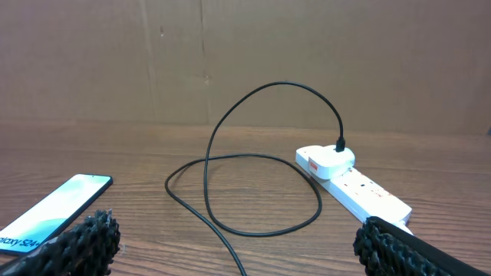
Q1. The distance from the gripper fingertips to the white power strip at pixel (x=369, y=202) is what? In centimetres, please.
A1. ~30.1 cm

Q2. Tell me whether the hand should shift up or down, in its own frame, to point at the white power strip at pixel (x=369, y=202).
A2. down

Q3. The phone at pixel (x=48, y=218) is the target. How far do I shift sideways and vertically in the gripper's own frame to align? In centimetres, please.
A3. left by 27.1 cm and down by 17.3 cm

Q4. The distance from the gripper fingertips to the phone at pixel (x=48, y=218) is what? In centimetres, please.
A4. ~37.4 cm

